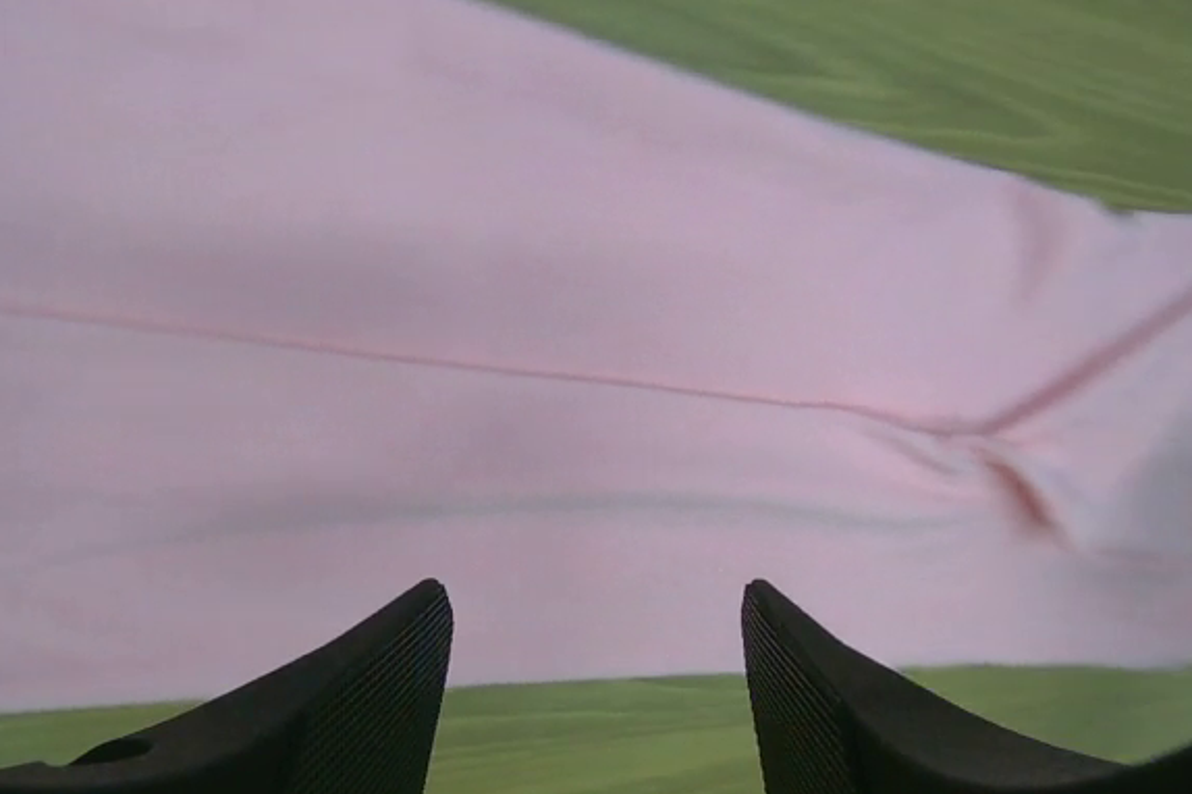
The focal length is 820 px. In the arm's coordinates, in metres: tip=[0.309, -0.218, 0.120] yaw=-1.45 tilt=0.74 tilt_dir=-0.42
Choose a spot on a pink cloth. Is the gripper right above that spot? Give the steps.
Pink cloth: at (358, 292)
Going straight down, the gripper lands at: (448, 463)
Offset right in the picture: about -0.022 m
Offset up in the picture: about 0.051 m
Picture right, in the arm's axes = (cos(yaw), sin(yaw)) = (cos(-1.45), sin(-1.45)) = (0.121, -0.993)
Picture up, in the arm's axes = (-sin(yaw), cos(yaw)) = (0.993, 0.121)
Move = offset right * picture right + offset up * picture up = -0.022 * (0.121, -0.993) + 0.051 * (0.993, 0.121) = (0.048, 0.028) m
Target = tip + move = (0.309, -0.218) + (0.048, 0.028) = (0.357, -0.190) m
Length of the move = sqrt(0.048^2 + 0.028^2) = 0.056 m
Lined up (within 0.02 m)? 0.056 >= 0.02, so no
